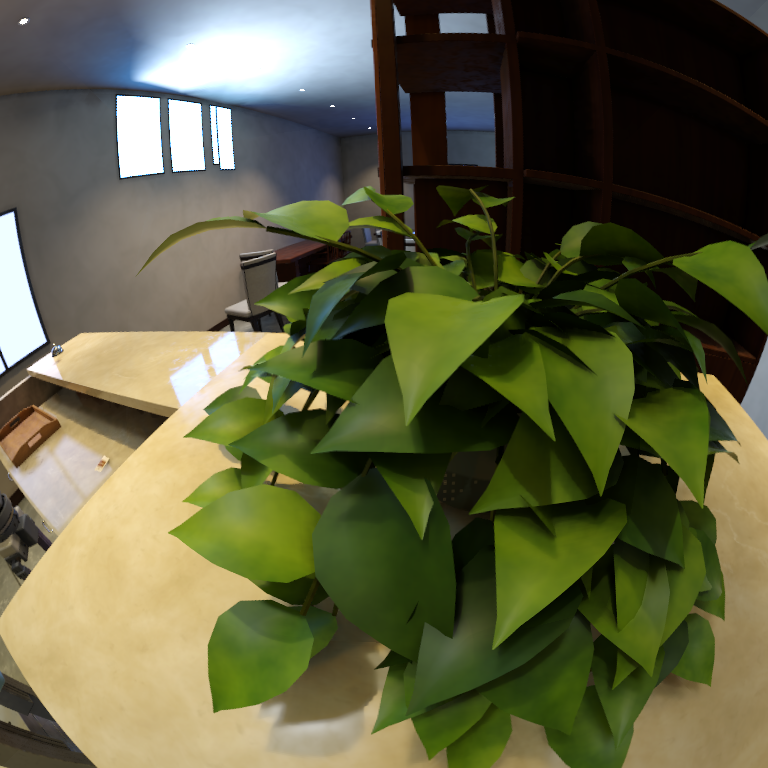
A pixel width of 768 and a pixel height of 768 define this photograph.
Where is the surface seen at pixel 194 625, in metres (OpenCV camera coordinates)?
(-0.145, 0.185, 0.174)

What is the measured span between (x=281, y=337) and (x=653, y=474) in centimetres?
62.1

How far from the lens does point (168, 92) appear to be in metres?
2.06

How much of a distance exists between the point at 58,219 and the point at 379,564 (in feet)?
11.24

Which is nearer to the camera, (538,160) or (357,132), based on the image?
(538,160)

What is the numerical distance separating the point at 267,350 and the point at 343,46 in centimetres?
356.9

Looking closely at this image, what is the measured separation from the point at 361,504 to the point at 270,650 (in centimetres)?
8.7

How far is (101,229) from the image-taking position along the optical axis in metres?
2.02

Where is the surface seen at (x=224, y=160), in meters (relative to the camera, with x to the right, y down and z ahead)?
(-2.157, -3.023, 3.368)

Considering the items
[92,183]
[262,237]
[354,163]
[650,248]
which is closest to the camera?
[650,248]

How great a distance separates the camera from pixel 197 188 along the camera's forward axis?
10.135 ft

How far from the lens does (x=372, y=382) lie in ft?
0.44

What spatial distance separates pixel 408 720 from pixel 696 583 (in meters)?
0.18

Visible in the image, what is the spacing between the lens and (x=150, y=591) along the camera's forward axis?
191 mm

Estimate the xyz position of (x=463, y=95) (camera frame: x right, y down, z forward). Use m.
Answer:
(1.202, -4.360, 3.523)

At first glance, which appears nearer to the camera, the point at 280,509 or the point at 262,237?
the point at 280,509

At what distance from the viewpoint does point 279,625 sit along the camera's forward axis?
0.404 feet

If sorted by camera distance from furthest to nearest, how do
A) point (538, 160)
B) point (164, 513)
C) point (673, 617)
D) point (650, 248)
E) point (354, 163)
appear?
point (354, 163) > point (538, 160) > point (164, 513) > point (650, 248) > point (673, 617)

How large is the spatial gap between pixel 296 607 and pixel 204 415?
1.050 ft

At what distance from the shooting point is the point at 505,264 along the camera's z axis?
0.28 m

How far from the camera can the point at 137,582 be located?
0.20 metres

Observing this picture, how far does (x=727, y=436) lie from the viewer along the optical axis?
112 mm

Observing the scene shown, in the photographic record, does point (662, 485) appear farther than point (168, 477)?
No
